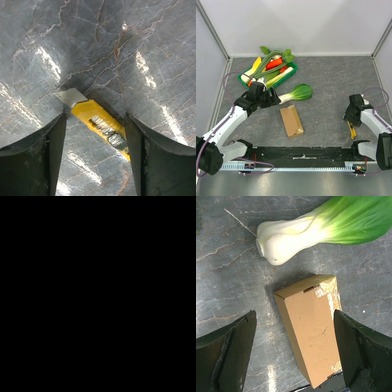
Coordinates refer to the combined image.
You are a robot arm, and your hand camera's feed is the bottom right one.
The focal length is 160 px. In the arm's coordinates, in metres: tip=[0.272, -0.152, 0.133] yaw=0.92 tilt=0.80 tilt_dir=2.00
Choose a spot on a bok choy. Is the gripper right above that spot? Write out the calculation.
Bok choy: pixel (327, 224)
Spot straight below the gripper: (261, 294)
Offset right in the image ≈ 0.079 m
Offset up in the image ≈ 0.101 m
Image right, in the arm's axes = (cos(yaw), sin(yaw)) = (cos(0.92), sin(0.92)) = (0.606, 0.796)
Image up, in the arm's axes = (-sin(yaw), cos(yaw)) = (-0.796, 0.606)
Move = offset right × image right + offset up × image up = 0.079 × (0.606, 0.796) + 0.101 × (-0.796, 0.606) = (-0.033, 0.124) m
Goal = tip + move = (0.272, -0.152) + (-0.033, 0.124) = (0.239, -0.028) m
Length of the move = √((-0.033)² + 0.124²) = 0.128 m
Lined up (within 0.02 m)? 0.128 ≥ 0.02, so no
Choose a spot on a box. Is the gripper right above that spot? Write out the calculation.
Box: pixel (310, 327)
Spot straight below the gripper: (261, 294)
Offset right in the image ≈ 0.064 m
Offset up in the image ≈ -0.051 m
Image right, in the arm's axes = (cos(yaw), sin(yaw)) = (cos(0.92), sin(0.92)) = (0.606, 0.796)
Image up, in the arm's axes = (-sin(yaw), cos(yaw)) = (-0.796, 0.606)
Move = offset right × image right + offset up × image up = 0.064 × (0.606, 0.796) + (-0.051) × (-0.796, 0.606) = (0.079, 0.020) m
Goal = tip + move = (0.272, -0.152) + (0.079, 0.020) = (0.351, -0.132) m
Length of the move = √(0.079² + 0.020²) = 0.081 m
Lined up (within 0.02 m)? 0.081 ≥ 0.02, so no
